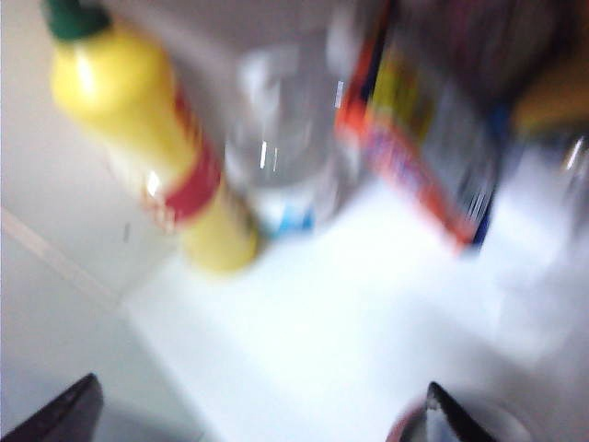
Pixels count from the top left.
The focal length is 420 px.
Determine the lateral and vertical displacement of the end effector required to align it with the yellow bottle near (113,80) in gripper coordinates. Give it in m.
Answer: 0.087 meters left / 0.031 meters up.
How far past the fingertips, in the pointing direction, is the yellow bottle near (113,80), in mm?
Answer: Approx. 150 millimeters.
